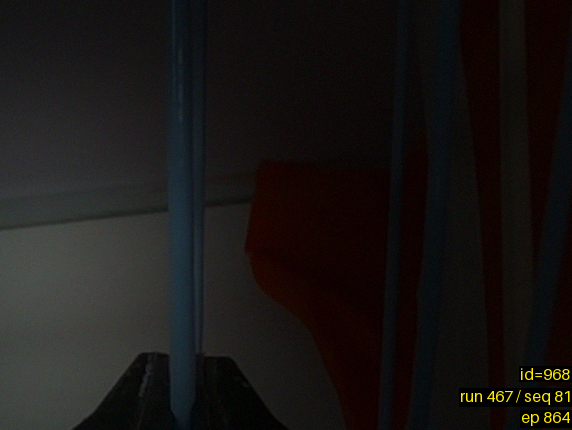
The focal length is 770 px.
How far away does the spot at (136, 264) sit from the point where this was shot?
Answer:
About 22.2 inches
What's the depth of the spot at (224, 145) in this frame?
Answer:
About 23.3 inches
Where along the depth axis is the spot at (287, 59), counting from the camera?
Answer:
About 20.6 inches
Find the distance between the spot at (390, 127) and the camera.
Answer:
About 24.1 inches
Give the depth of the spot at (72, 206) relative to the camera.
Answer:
About 23.3 inches
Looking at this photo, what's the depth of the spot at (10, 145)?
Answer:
About 21.3 inches
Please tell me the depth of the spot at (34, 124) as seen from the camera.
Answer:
About 20.8 inches
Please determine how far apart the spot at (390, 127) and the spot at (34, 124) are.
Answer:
About 10.7 inches
